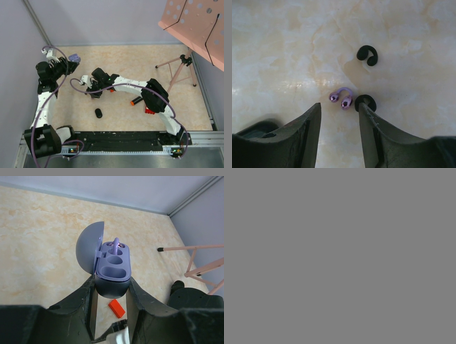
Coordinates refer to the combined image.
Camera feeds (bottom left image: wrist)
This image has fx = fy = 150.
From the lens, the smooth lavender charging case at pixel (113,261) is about 12.8 cm away.
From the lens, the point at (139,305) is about 7.7 cm away.
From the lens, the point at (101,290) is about 11.4 cm away.
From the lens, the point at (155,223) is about 81.2 cm away.
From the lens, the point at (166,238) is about 80.3 cm away.
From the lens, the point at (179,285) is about 60.7 cm away.
